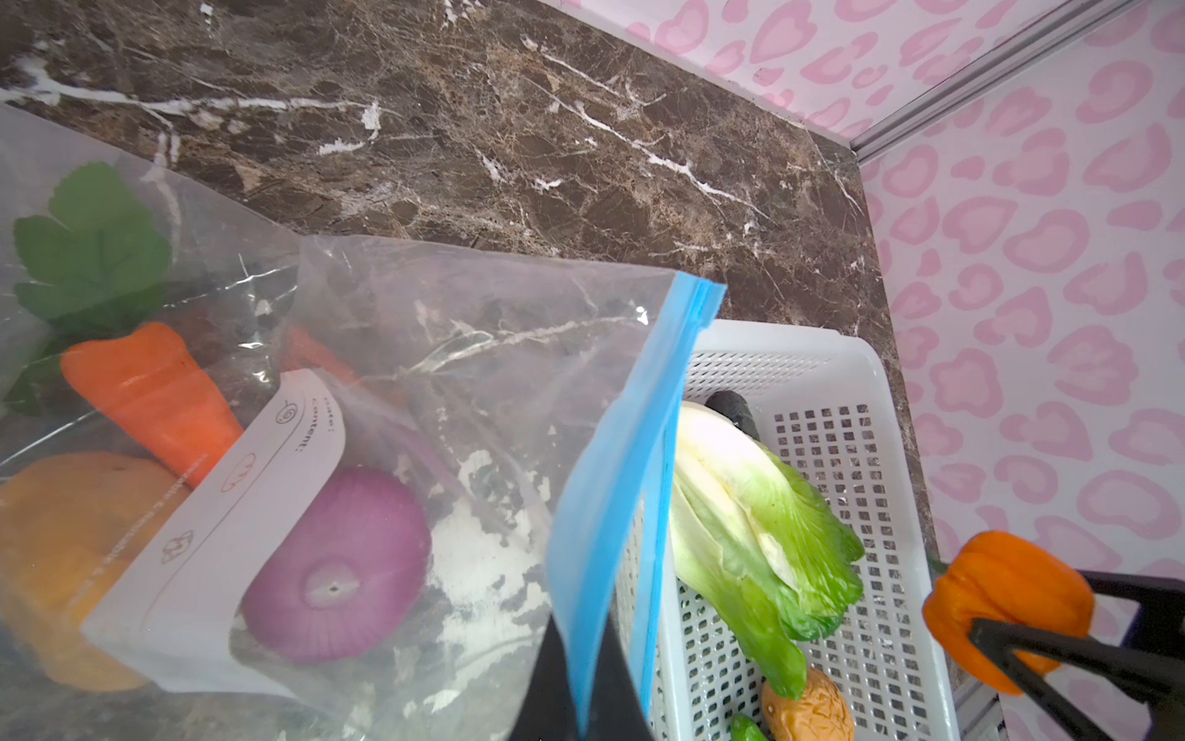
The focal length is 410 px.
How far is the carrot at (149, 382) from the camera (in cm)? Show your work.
True size ≈ 6.9 cm
Opposite edges: (101, 341), (228, 449)
Size in pixels = sqrt((228 - 101)^2 + (449 - 341)^2) = 167 px
Depth = focal length * true size / size in pixels = 410 * 6.9 / 167 = 16.9 cm
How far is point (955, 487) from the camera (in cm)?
60.3
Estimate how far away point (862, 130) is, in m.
0.659
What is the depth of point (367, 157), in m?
0.278
